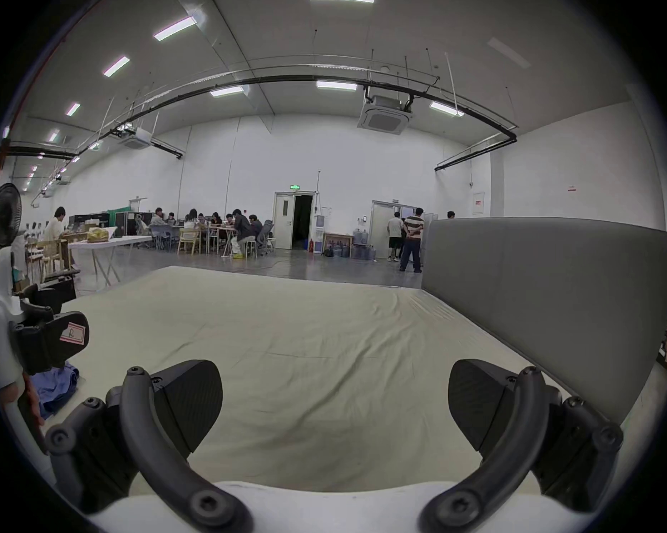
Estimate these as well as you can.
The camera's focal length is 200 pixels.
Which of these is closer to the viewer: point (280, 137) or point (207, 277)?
Of point (280, 137) and point (207, 277), the lower depth value goes to point (207, 277).
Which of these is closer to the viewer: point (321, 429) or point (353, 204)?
Of point (321, 429) and point (353, 204), the lower depth value goes to point (321, 429).
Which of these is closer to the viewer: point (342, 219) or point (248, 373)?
Of point (342, 219) and point (248, 373), the lower depth value goes to point (248, 373).
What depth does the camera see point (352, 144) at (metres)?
The camera is separated from point (352, 144) by 6.73m.
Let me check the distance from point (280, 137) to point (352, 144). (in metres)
The segment joining point (280, 137) and point (352, 144) has a length of 2.76m.
